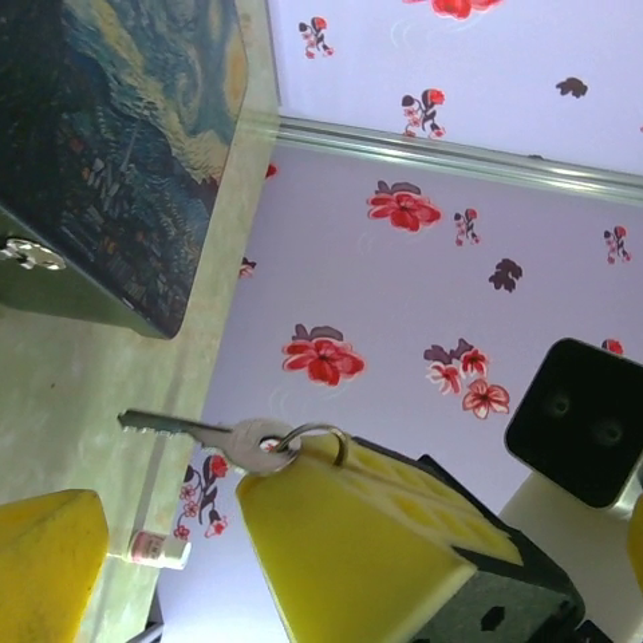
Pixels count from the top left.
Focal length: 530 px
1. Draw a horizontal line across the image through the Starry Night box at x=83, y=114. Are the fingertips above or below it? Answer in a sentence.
In the image, the fingertips are below the Starry Night box at x=83, y=114.
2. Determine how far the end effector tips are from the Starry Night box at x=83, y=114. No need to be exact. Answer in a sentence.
That's about 6 inches.
